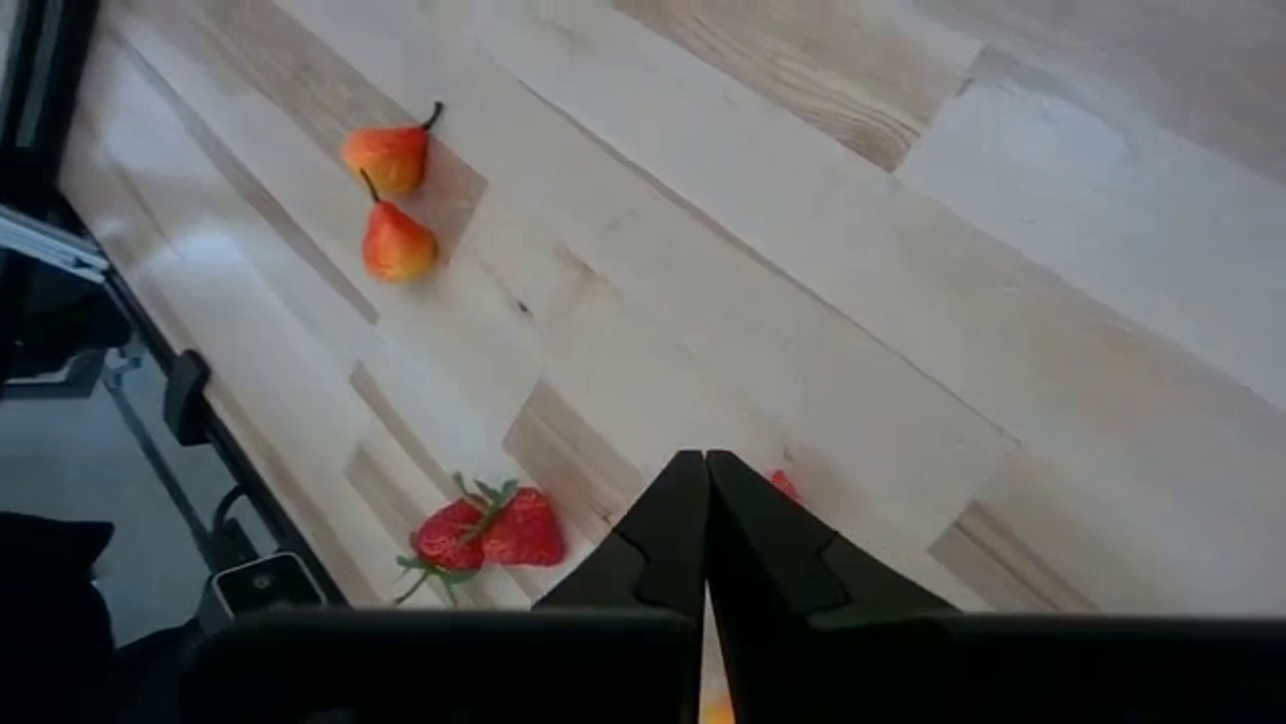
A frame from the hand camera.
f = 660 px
Prompt: Which 3D move takes the stemmed orange-red plastic fruit seen at (386, 151) to the strawberry seen at (519, 539), stated as camera left/right, up/down and forward/back distances?
Response: Right 7 centimetres / down 16 centimetres / back 4 centimetres

Prompt: Do you think the strawberry seen at (519, 539) is narrow enough for the gripper fingers if they open to 4 centimetres? (Y/N)
Response: Y

